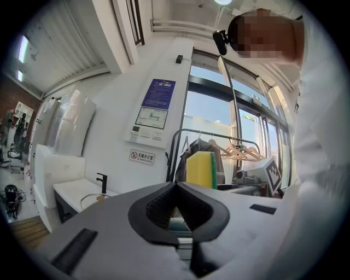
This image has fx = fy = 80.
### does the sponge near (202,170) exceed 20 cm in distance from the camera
No.

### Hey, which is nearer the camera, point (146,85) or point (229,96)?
Point (146,85) sits closer.

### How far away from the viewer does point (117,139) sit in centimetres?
Around 79.4 cm.

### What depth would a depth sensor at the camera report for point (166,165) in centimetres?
The depth is 74.1 cm.

